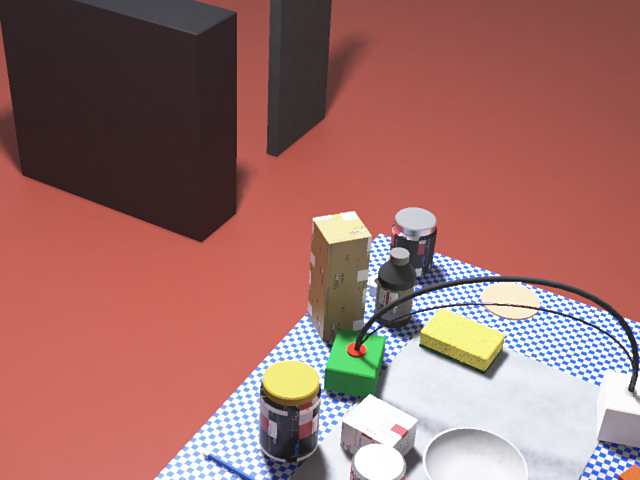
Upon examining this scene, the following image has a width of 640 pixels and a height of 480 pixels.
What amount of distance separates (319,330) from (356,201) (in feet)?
5.44

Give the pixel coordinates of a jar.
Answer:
(289, 411)

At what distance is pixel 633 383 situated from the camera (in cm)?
136.3

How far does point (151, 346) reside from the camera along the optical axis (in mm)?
2561

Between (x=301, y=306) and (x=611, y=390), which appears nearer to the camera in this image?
(x=611, y=390)

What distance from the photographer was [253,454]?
1.35 metres

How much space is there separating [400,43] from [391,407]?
121.14 inches

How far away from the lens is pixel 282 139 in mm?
3378

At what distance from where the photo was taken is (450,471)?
1.33 metres

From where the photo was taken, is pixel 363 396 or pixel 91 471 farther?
pixel 91 471

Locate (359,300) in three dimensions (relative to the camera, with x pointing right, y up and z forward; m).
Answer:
(0.061, -0.093, 1.524)

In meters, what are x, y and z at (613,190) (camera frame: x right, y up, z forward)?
(0.984, 0.166, 3.321)

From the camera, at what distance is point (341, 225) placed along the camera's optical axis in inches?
58.25

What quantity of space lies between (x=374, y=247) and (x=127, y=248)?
1322 mm

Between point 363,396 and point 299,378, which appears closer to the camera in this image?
point 299,378

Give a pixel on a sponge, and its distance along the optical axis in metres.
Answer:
(462, 340), 1.514 metres

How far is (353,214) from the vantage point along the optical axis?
150.6 cm

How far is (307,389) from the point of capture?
1.28 m

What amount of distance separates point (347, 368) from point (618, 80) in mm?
2981
